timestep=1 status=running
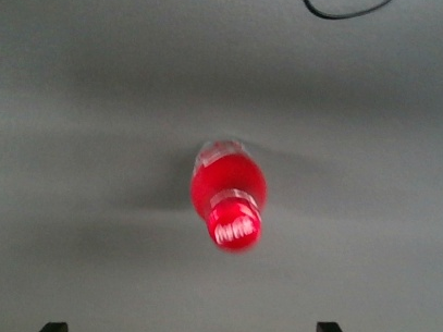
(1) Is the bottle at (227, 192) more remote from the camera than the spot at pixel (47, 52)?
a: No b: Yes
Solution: a
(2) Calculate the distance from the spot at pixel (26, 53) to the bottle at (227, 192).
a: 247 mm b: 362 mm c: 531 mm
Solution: a
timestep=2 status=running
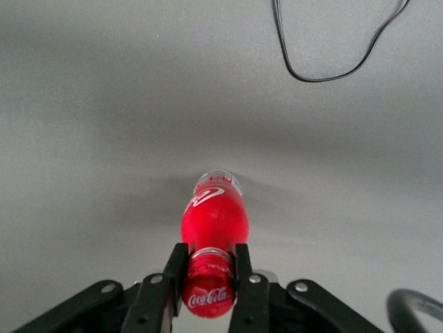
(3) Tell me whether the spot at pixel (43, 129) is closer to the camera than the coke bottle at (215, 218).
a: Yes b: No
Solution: b
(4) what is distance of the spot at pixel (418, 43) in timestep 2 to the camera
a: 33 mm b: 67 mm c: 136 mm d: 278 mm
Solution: d
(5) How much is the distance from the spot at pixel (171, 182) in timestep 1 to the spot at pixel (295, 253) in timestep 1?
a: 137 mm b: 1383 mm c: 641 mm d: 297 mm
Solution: a
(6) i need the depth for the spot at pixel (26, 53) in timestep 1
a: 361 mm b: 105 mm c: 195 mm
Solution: a
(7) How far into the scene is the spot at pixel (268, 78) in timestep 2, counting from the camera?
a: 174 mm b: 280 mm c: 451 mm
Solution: b
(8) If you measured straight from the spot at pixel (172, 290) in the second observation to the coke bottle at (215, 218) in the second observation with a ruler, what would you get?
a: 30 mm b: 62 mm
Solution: b
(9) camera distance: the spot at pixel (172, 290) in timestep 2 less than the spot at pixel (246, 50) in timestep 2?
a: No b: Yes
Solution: b
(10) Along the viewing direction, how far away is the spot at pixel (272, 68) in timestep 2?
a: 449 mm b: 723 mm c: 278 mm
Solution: c
